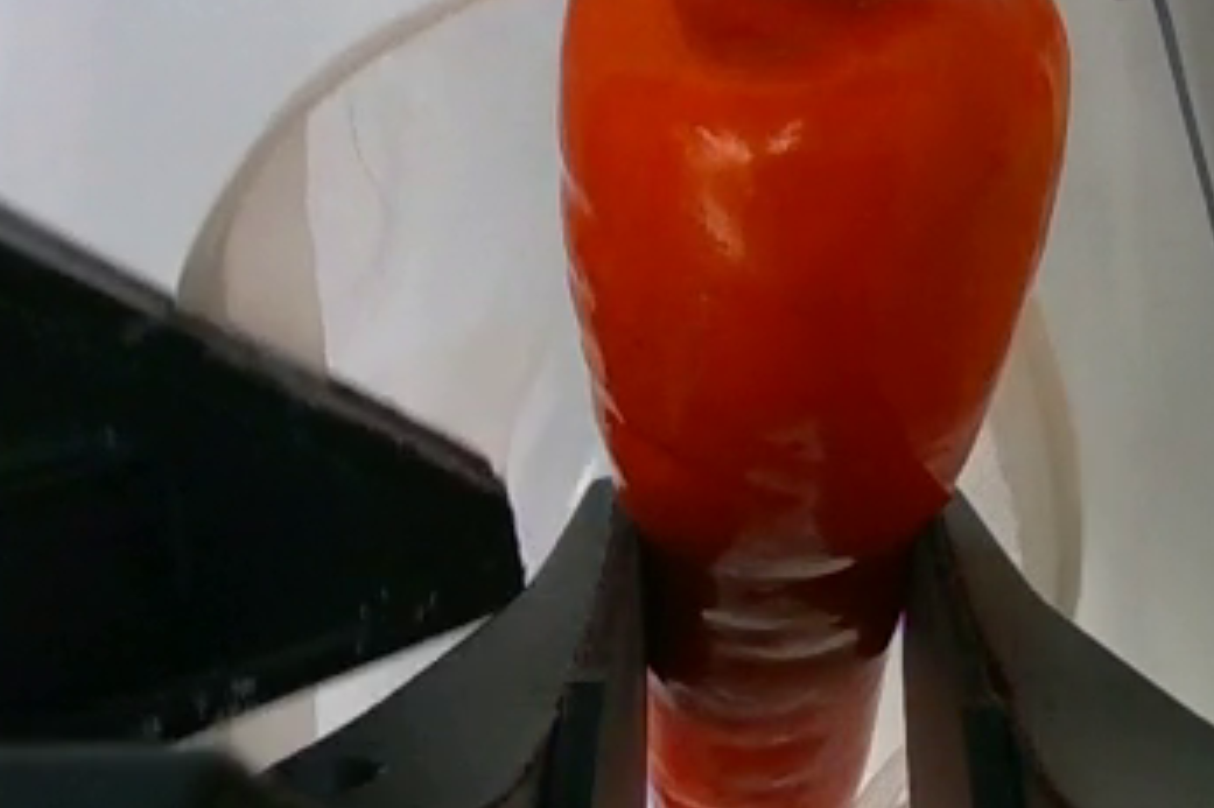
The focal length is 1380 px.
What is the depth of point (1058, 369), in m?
0.282
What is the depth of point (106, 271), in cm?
10.6
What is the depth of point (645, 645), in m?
0.103
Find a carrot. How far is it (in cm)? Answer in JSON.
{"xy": [813, 96], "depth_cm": 9.3}
